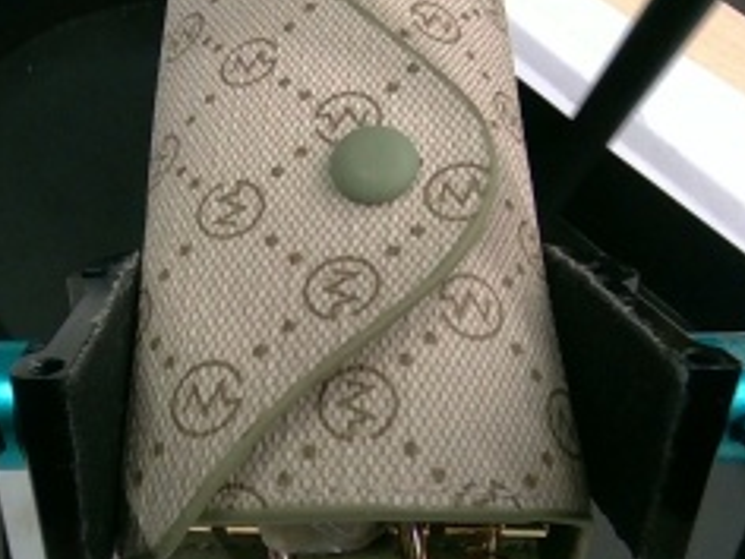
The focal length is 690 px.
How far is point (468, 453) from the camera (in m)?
0.086
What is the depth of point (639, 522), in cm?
8.3
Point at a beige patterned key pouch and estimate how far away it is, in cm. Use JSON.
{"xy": [351, 450], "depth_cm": 8.6}
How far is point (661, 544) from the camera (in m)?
0.083
